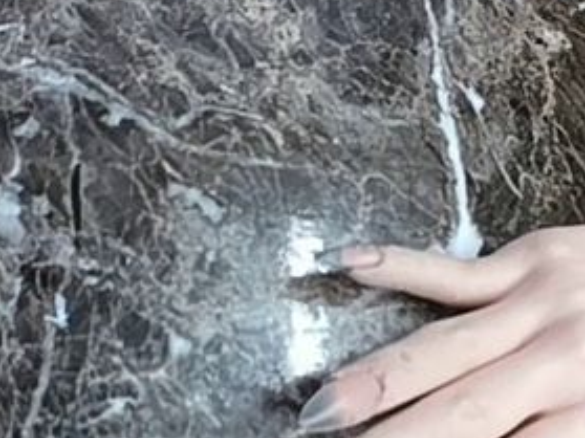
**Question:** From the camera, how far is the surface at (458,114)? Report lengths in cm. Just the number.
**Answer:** 23.3

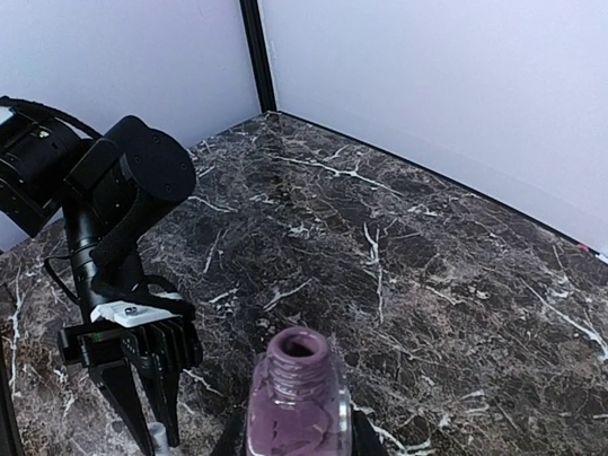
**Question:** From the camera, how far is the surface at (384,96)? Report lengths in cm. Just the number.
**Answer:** 66.0

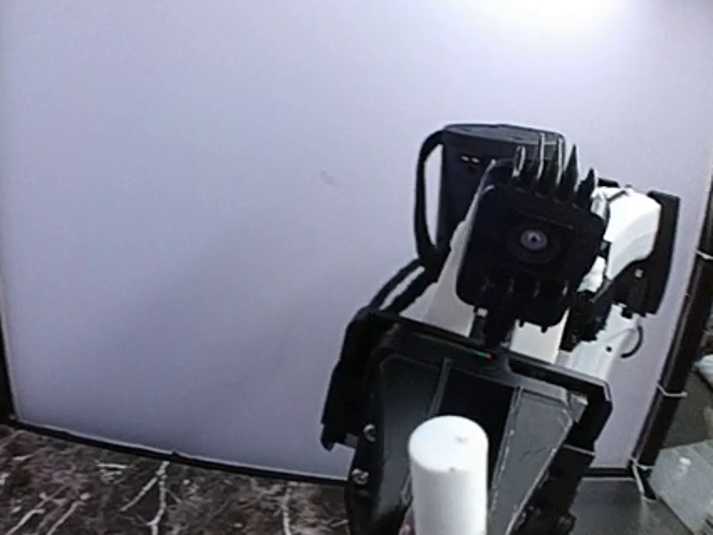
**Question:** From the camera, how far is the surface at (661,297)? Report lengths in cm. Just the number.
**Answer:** 50.0

